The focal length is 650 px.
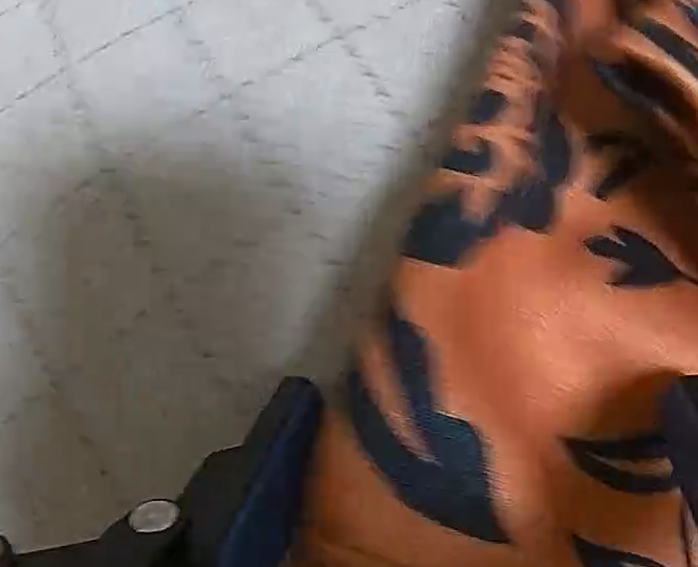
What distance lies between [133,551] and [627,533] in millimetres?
87

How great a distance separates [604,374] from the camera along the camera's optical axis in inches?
4.63

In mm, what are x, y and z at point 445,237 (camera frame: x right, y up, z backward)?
(20, 9, -131)

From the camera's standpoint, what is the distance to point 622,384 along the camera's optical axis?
11.7 centimetres

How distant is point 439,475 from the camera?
0.115 m

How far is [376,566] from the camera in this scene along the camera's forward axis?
11.5 centimetres

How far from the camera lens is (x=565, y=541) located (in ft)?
0.364

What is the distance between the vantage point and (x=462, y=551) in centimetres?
11.2

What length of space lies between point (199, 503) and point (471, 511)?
51 millimetres

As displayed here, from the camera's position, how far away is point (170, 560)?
78 mm

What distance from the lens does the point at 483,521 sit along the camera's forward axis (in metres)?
0.113

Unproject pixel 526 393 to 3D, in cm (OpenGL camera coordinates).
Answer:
(3.3, -2.1, -11.8)

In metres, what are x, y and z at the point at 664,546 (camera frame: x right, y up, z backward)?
(0.057, -0.053, -0.107)

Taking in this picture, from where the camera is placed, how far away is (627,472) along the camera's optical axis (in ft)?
0.367
